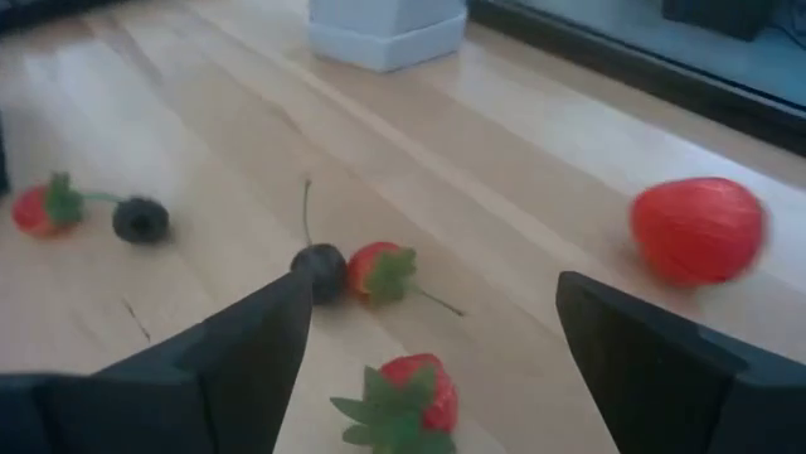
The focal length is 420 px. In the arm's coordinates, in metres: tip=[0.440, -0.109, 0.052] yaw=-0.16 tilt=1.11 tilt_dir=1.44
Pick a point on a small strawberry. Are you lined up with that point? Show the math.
Small strawberry: at (404, 414)
Going straight down, the gripper lands at: (441, 357)
Offset right in the image ≈ -0.012 m
Offset up in the image ≈ -0.016 m
Image right, in the arm's axes = (cos(yaw), sin(yaw)) = (cos(-0.16), sin(-0.16)) = (0.987, -0.159)
Image up, in the arm's axes = (-sin(yaw), cos(yaw)) = (0.159, 0.987)
Move = offset right × image right + offset up × image up = -0.012 × (0.987, -0.159) + (-0.016) × (0.159, 0.987) = (-0.014, -0.014) m
Goal = tip + move = (0.440, -0.109) + (-0.014, -0.014) = (0.426, -0.123) m
Length of the move = √((-0.014)² + (-0.014)²) = 0.01980 m
Lined up (within 0.02 m)? 0.01980 < 0.02, so yes
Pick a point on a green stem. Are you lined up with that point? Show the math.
Green stem: at (412, 285)
Going straight down, the gripper lands at: (441, 357)
Offset right in the image ≈ -0.009 m
Offset up in the image ≈ 0.046 m
Image right, in the arm's axes = (cos(yaw), sin(yaw)) = (cos(-0.16), sin(-0.16)) = (0.987, -0.159)
Image up, in the arm's axes = (-sin(yaw), cos(yaw)) = (0.159, 0.987)
Move = offset right × image right + offset up × image up = -0.009 × (0.987, -0.159) + 0.046 × (0.159, 0.987) = (-0.002, 0.047) m
Goal = tip + move = (0.440, -0.109) + (-0.002, 0.047) = (0.438, -0.062) m
Length of the move = √((-0.002)² + 0.047²) = 0.047 m
Lined up (within 0.02 m)? 0.047 ≥ 0.02, so no
